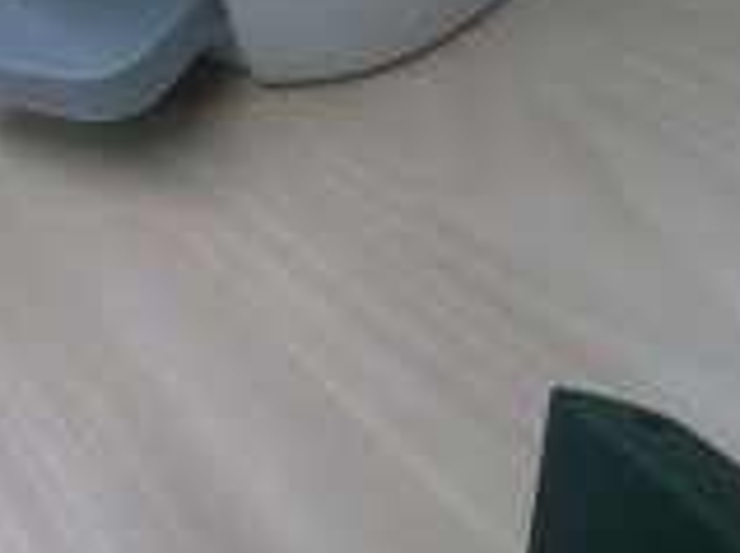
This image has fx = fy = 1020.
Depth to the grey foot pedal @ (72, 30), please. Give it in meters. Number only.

0.200

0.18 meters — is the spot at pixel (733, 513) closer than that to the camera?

yes

